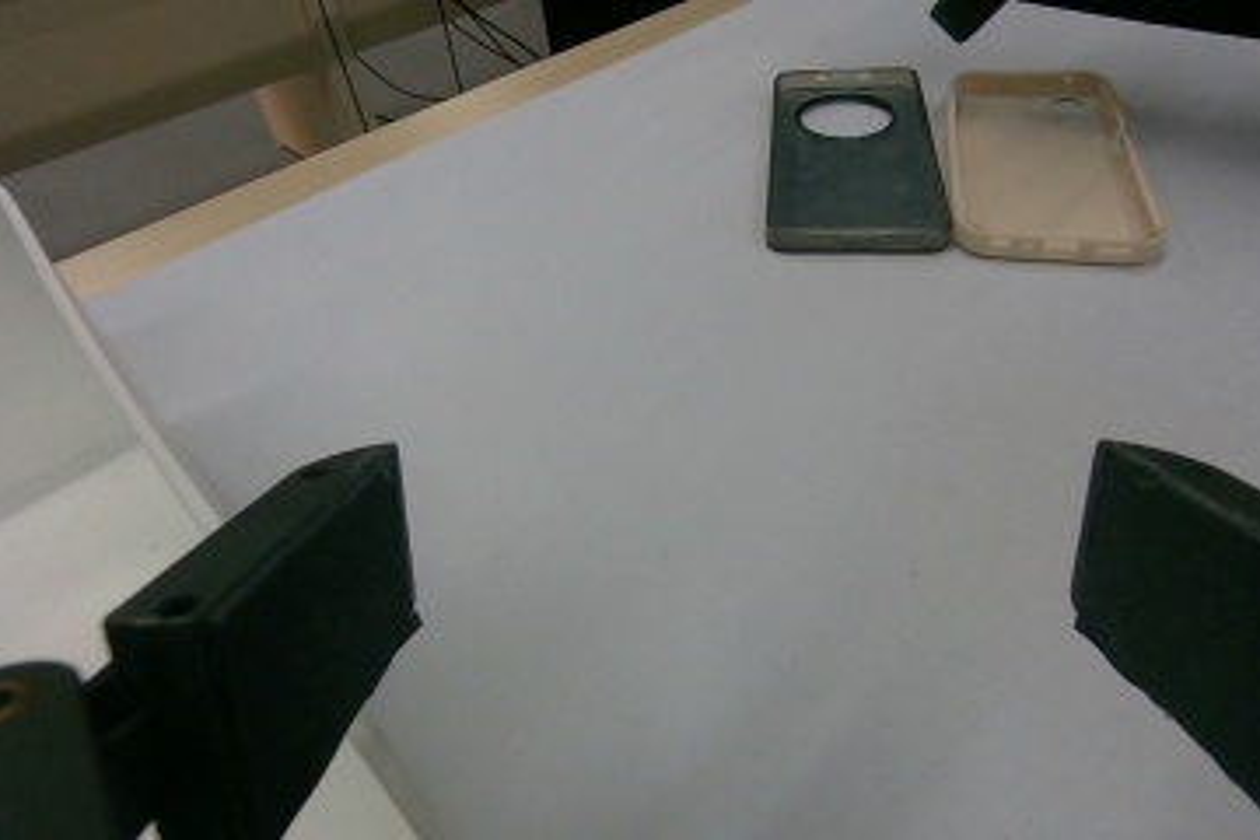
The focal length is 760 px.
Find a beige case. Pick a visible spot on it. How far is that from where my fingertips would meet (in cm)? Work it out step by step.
Where the fingertips would meet: at (746, 470), depth ≈ 11.4 cm
Beige case: at (1051, 194), depth ≈ 34.7 cm
Forward = object depth − fingertip depth = 34.7 − 11.4 = 23.3 cm
Right of the fingertips ≈ 16.1 cm
Down from the fingertips ≈ -11.1 cm
Total distance = √(forward² + right² + down²) = √(23.3² + 16.1² + (-11.1)²) = 30.4 cm
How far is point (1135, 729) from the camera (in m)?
0.179
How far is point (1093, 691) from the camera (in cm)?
18.7
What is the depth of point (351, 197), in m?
0.394
